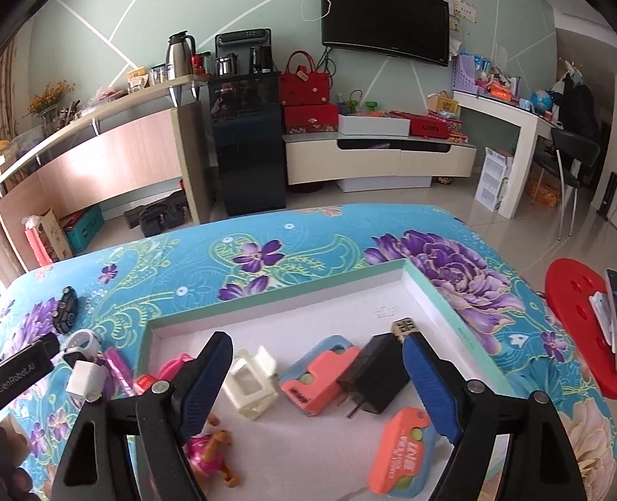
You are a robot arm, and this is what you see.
Give me the range from the camera to the spot at pixel column 405, row 256.
31.6 centimeters
Distance of the spot at pixel column 133, row 100 from the lens?
71.0 centimeters
I'm wondering how far the spot at pixel column 133, row 100 is from the spot at pixel column 293, row 120.
83.8 centimeters
